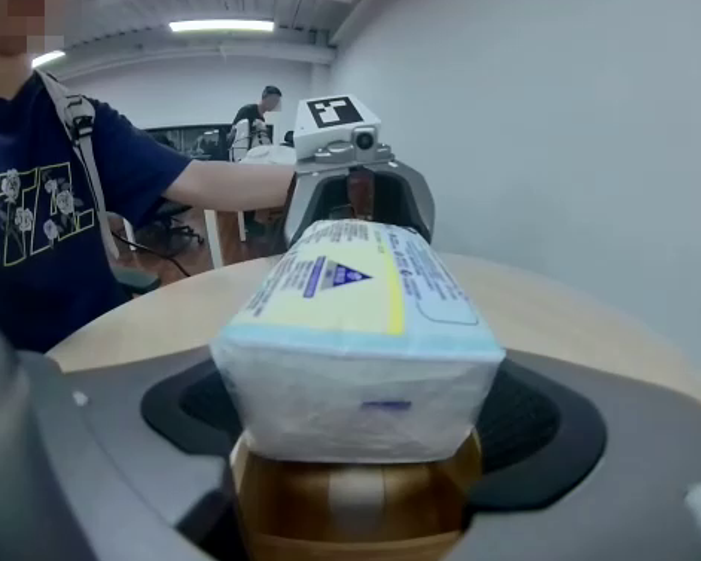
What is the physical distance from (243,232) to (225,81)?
2815mm

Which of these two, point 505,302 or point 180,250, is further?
point 180,250

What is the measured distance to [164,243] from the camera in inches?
83.44

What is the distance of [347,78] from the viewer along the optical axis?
209.1 centimetres

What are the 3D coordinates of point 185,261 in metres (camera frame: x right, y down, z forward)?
(-1.586, -0.127, 1.888)

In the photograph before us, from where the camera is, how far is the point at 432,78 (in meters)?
1.006

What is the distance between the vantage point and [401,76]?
125.4 centimetres

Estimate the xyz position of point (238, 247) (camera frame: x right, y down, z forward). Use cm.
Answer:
(-121.8, -32.4, 228.7)

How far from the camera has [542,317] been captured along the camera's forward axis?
319mm

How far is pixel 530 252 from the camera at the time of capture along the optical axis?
2.656 feet

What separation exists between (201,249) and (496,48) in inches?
111.57

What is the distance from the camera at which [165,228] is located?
2151 mm

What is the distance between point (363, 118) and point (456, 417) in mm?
245

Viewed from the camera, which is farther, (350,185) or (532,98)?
(532,98)

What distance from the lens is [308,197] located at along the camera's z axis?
0.187 m

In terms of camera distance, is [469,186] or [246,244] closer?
[469,186]

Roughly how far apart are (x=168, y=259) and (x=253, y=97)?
302.5cm
